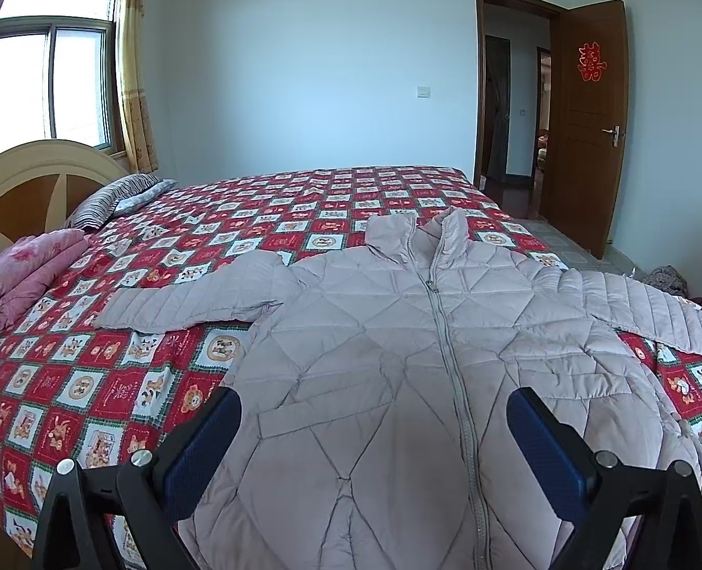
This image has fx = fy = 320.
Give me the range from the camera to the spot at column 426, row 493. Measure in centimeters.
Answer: It's 20.4 cm away.
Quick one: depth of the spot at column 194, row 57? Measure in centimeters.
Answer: The spot at column 194, row 57 sits about 140.9 cm away.
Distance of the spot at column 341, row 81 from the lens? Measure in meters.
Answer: The spot at column 341, row 81 sits about 1.642 m away.
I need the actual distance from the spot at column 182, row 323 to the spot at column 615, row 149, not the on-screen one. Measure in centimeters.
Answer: roughly 227.3 cm
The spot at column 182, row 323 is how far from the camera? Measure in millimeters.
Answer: Roughly 428 mm.
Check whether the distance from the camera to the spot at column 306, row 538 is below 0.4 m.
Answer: Yep
